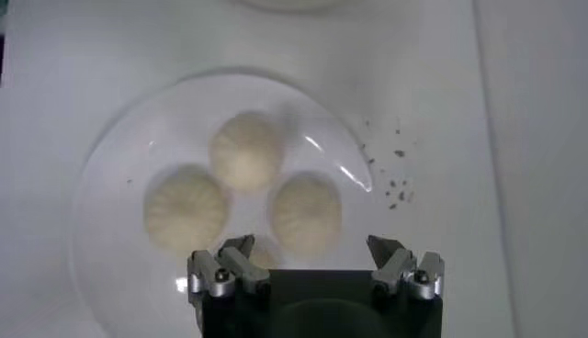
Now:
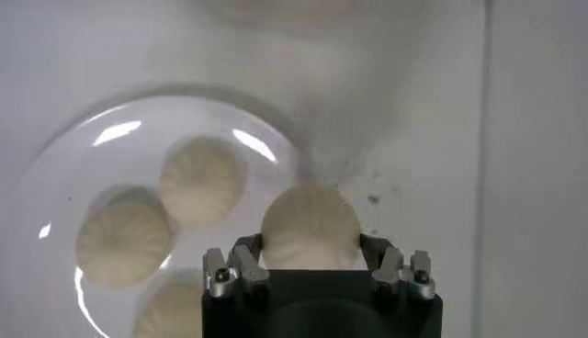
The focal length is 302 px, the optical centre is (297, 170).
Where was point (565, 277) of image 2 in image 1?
out of view
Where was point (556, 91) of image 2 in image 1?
out of view
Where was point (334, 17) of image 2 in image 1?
out of view
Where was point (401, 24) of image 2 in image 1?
out of view
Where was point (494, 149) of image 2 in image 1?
[571, 14]
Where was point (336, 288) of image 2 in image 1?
on the gripper
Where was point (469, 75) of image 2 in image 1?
out of view
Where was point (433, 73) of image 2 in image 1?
out of view
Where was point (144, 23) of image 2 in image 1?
out of view
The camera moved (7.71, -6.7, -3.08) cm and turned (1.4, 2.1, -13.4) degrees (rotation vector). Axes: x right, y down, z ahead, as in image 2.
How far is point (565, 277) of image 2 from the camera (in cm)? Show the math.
In image 1: out of view, so can't triangulate
Estimated depth ~ 28.9 cm
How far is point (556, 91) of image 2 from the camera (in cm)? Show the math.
In image 1: out of view, so can't triangulate
Estimated depth ~ 33.4 cm
